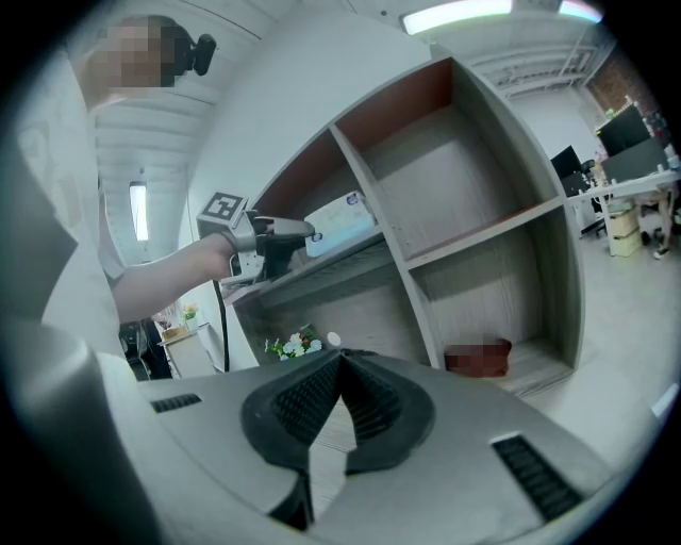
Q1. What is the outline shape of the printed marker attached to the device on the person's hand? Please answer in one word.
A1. Square

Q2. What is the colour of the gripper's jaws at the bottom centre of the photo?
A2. The gripper's jaws are black.

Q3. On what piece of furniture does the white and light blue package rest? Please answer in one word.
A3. Shelf

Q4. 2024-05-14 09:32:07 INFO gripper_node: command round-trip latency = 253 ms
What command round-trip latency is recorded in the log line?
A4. 253 ms

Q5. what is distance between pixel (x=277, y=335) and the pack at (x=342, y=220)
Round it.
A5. about 0.60m

